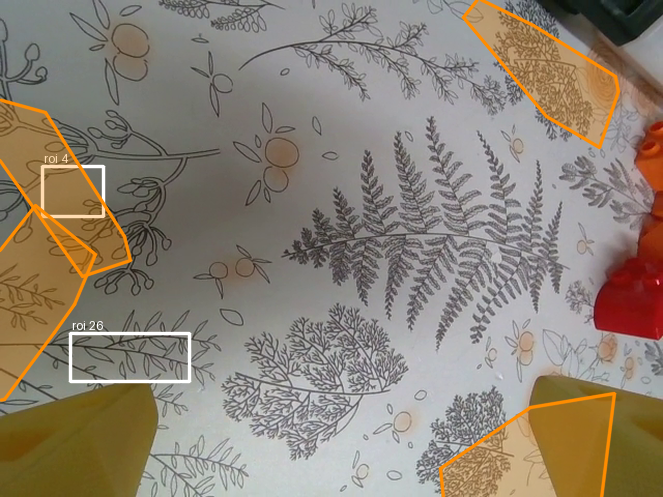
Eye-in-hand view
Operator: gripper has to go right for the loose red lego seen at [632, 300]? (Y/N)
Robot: Y
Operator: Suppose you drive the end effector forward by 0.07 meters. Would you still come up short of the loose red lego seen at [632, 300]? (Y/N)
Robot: Y
